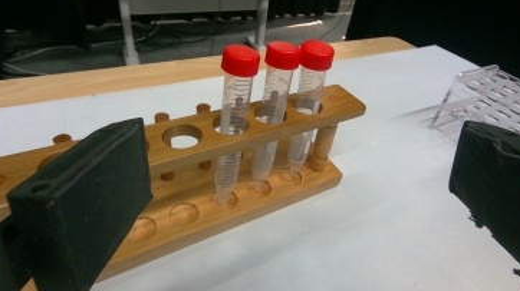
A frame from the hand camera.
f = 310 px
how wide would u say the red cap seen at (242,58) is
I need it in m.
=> 0.019 m
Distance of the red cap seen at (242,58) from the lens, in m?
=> 0.168 m
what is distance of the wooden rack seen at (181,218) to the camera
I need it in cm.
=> 22.0 cm
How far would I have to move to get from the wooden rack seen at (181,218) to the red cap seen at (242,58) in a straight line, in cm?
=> 12.5 cm
